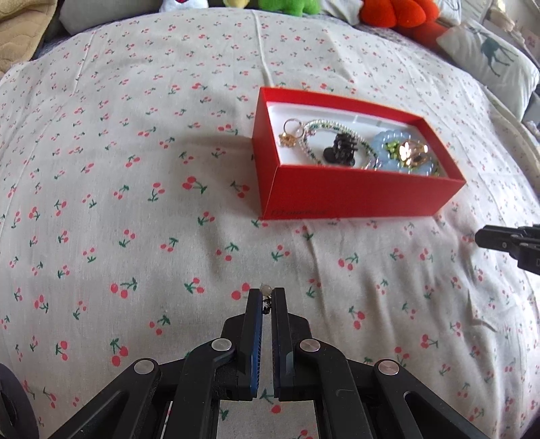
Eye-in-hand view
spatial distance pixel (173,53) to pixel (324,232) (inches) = 13.3
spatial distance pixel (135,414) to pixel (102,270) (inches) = 5.0
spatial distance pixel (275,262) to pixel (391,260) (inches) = 3.7
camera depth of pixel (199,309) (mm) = 140
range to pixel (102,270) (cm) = 13.9
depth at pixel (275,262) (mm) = 163
